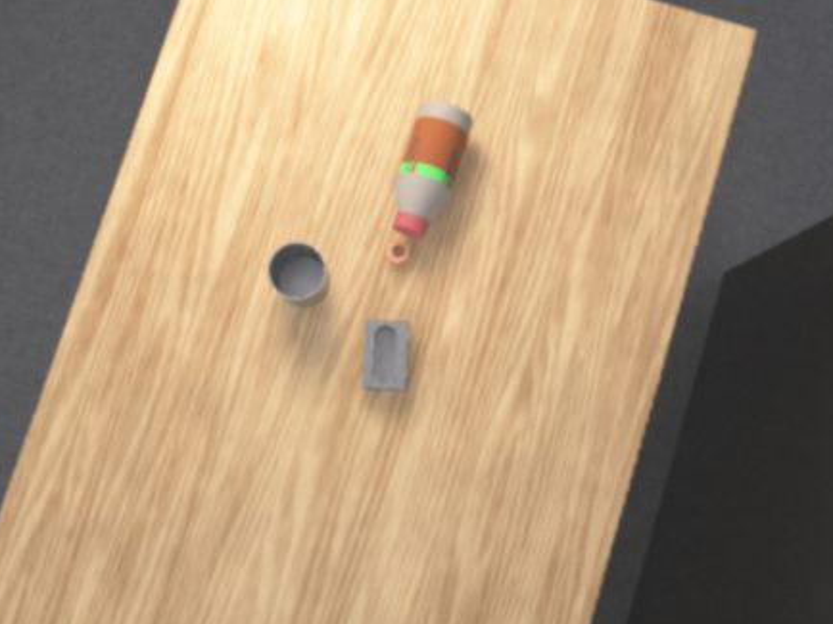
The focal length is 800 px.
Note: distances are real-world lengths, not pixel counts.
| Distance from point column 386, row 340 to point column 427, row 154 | 7 in |
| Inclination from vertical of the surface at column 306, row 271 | 89° |
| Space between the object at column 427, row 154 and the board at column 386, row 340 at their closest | 3 in |
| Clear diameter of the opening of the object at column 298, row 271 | 2 in |
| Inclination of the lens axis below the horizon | 81° |
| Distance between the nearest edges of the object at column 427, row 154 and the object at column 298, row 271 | 3 in |
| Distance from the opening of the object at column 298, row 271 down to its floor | 2 in |
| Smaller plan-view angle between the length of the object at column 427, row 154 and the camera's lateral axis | 72° |
